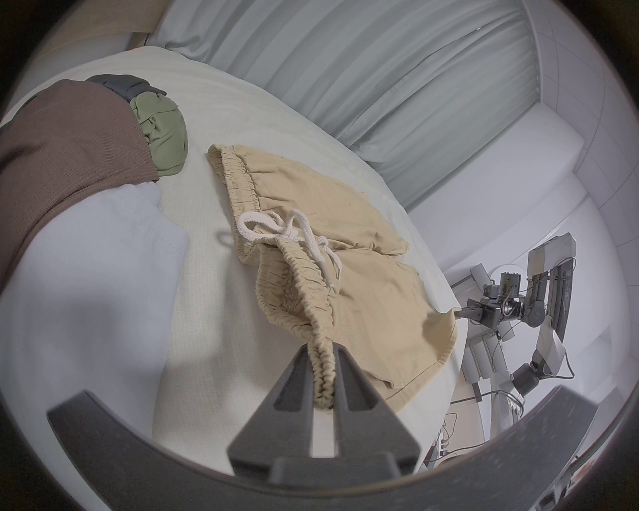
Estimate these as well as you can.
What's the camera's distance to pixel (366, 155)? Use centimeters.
128.0cm
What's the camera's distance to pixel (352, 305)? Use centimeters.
18.9cm
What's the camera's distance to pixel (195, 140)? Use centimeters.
17.8cm
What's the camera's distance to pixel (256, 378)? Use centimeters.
10.1cm
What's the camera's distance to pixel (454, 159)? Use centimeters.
141.0cm
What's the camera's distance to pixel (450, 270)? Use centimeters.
200.9cm
